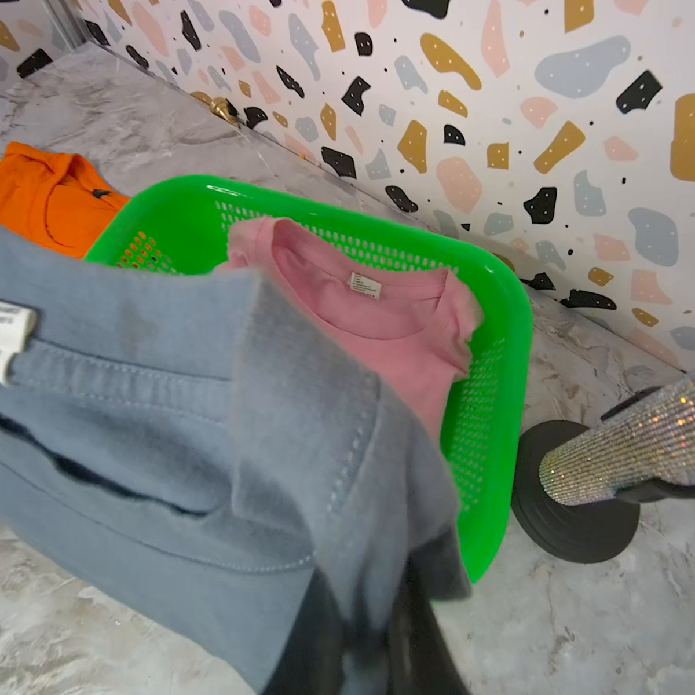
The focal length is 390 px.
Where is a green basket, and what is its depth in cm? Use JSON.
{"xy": [168, 233], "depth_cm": 38.1}
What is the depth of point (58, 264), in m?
0.105
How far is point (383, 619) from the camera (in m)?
0.075
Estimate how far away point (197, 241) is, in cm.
40.5
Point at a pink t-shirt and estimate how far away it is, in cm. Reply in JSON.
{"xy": [403, 331], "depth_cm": 37.2}
